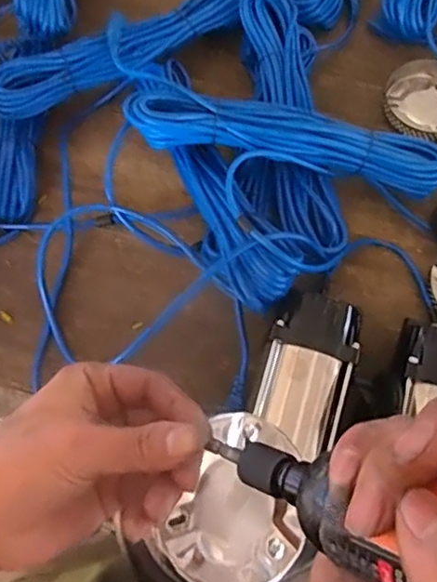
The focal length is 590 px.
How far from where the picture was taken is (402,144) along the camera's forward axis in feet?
2.09

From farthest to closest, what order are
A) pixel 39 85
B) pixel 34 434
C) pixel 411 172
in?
pixel 39 85, pixel 411 172, pixel 34 434

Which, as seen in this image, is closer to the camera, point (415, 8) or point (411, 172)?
point (411, 172)

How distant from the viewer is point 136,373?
1.051 feet

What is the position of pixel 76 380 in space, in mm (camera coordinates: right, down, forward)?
(-75, 47, 321)

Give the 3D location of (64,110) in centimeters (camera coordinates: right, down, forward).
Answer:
(-19.5, -23.0, 74.6)

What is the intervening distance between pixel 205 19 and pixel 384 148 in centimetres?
30.5

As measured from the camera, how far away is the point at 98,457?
284mm

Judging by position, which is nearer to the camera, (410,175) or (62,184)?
(410,175)

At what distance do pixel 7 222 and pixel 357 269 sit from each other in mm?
415

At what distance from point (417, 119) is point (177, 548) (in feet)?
1.97

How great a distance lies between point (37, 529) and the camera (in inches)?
11.56

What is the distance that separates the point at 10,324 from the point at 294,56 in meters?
0.46

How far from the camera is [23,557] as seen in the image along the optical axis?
11.52 inches

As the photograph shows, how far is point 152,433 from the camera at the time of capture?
0.29 m

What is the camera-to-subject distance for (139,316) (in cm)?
68.2

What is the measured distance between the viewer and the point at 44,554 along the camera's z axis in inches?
11.78

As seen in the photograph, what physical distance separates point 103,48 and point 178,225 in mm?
239

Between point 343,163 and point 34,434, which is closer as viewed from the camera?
point 34,434

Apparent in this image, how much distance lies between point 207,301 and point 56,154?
0.28 meters

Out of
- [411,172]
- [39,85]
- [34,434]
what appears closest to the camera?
[34,434]

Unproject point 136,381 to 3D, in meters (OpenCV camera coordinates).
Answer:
(-0.043, 0.048, 0.320)

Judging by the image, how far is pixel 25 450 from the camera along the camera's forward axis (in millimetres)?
285
